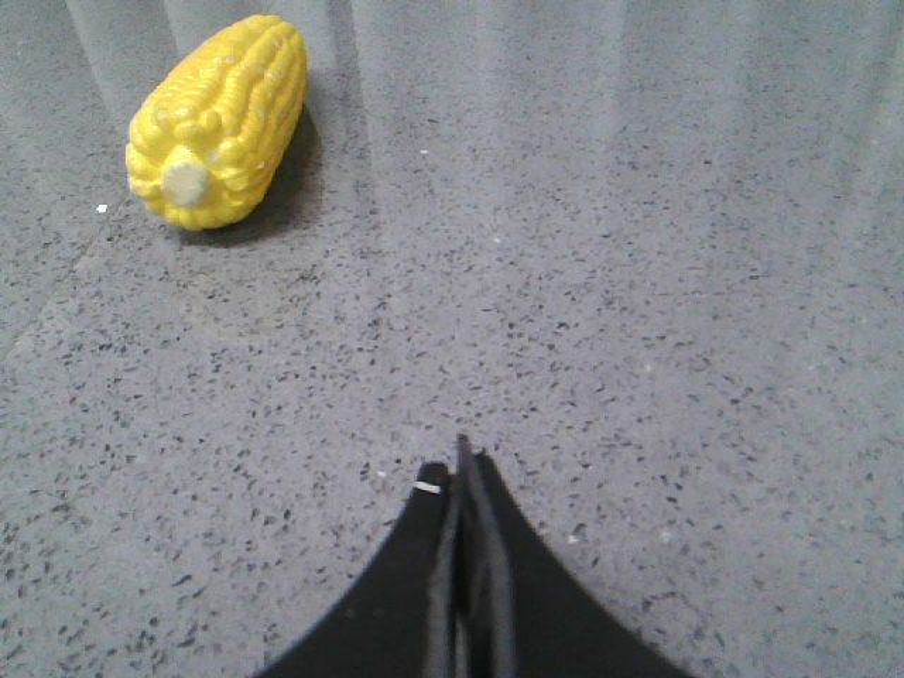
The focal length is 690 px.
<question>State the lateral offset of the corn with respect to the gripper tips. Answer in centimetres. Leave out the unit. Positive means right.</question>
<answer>-8.1</answer>
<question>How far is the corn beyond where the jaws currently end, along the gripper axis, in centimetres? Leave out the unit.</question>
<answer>13.7</answer>
